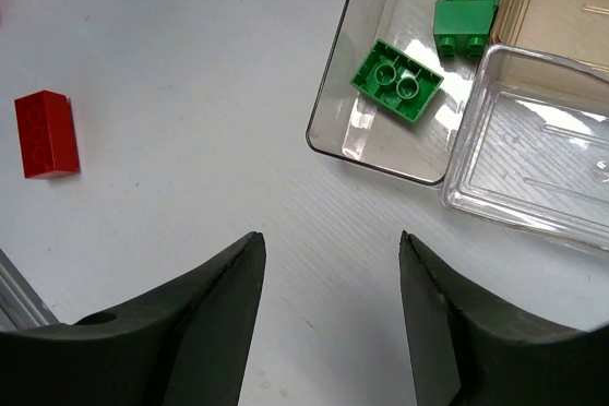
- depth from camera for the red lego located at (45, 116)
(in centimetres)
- 32.4 centimetres
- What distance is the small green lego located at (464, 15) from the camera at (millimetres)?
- 234 millimetres
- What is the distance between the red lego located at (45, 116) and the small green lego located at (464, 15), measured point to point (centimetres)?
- 31.2 centimetres
